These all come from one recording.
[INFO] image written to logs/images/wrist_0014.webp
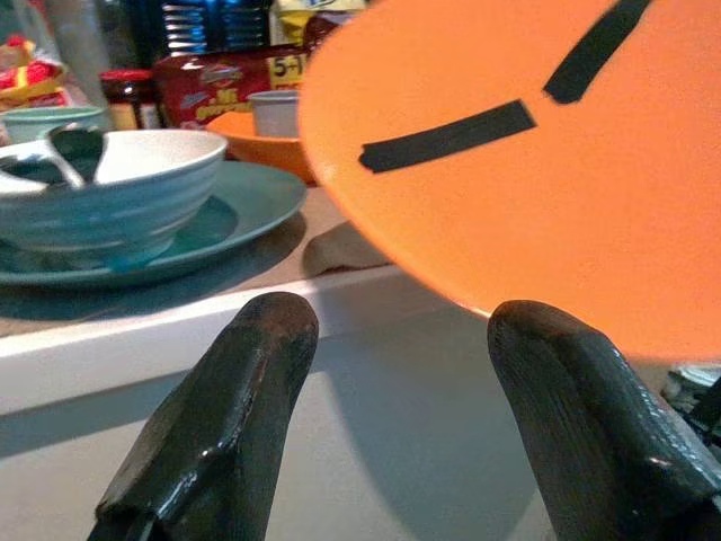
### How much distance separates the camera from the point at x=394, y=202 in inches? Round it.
7 inches.

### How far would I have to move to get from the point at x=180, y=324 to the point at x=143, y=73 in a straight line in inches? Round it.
18 inches.

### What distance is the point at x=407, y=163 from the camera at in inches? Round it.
8 inches.

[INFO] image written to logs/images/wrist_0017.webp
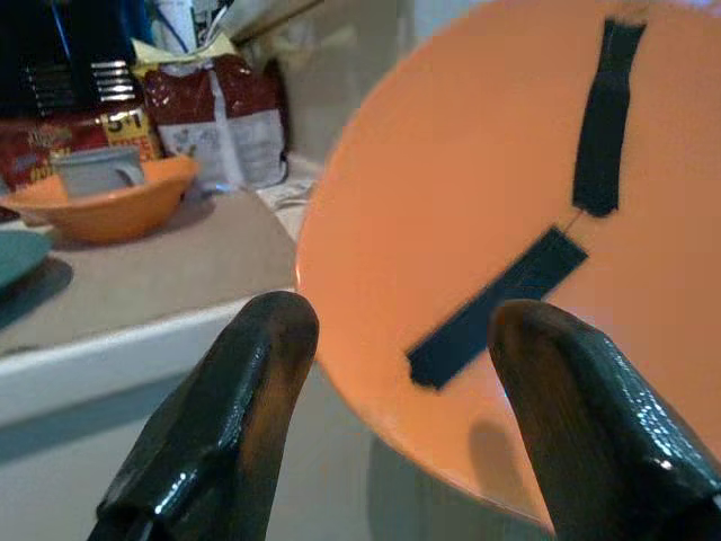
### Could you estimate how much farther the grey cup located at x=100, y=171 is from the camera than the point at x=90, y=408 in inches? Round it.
6 inches.

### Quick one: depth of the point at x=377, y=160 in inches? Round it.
7 inches.

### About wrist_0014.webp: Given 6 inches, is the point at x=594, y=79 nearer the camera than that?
No.

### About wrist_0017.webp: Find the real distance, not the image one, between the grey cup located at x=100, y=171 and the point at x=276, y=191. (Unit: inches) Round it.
8 inches.

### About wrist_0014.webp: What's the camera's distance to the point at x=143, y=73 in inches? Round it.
22 inches.

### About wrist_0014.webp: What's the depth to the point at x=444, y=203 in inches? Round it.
7 inches.

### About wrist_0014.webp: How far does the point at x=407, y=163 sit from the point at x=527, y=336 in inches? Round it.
5 inches.

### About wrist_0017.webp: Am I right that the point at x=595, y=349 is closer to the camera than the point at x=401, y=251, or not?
Yes.

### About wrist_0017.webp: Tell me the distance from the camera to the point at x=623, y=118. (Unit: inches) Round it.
7 inches.

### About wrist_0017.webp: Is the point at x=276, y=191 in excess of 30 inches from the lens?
No.

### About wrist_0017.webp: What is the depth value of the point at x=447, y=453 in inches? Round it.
6 inches.

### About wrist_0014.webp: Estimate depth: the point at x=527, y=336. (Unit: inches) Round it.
3 inches.

